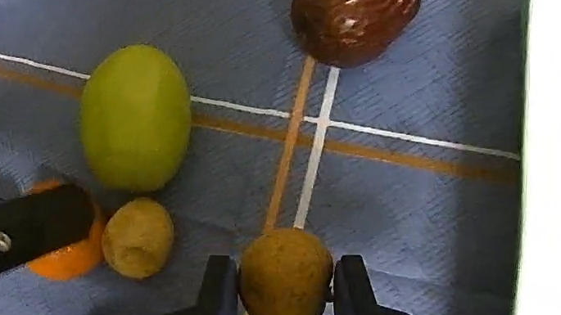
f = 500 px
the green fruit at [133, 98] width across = 3.6 cm
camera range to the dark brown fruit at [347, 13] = 14.6 cm
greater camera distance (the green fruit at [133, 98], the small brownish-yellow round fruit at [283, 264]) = The green fruit
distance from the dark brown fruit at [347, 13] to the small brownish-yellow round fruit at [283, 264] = 7.7 cm
